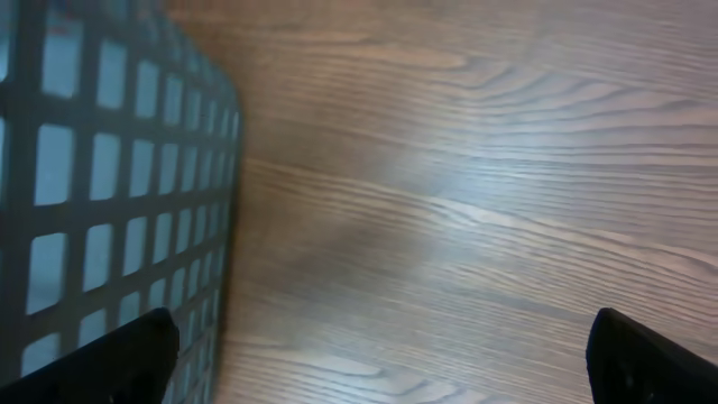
<question>From this vantage point, how far off is the point at (523, 357)? Tell me briefly.</question>
<answer>Somewhere near 32.0 cm.</answer>
<question>Need depth of the point at (678, 302) from the camera. Tell me briefly.</question>
<answer>30.5 cm.</answer>
<question>The point at (388, 336) is less than 14 cm from camera, true?</question>
<answer>nope</answer>
<question>Where along the depth axis is the point at (412, 83), counting from the camera? Answer in a sentence.</question>
<answer>The point at (412, 83) sits about 31.6 cm away.</answer>
<question>Checking: how far is the point at (606, 173) from my camera right now? Tell me briefly.</question>
<answer>Maybe 30.4 cm.</answer>
<question>Please report the distance between the lens and the point at (578, 51). Tell me briefly.</question>
<answer>Depth: 30.1 cm.</answer>
<question>Please report the distance between the lens and the point at (432, 376). Answer in a sentence.</question>
<answer>It's 32.9 cm away.</answer>
<question>Let me check the distance from the point at (523, 357) to the point at (606, 173). Tell me briefly.</question>
<answer>roughly 17.4 cm</answer>
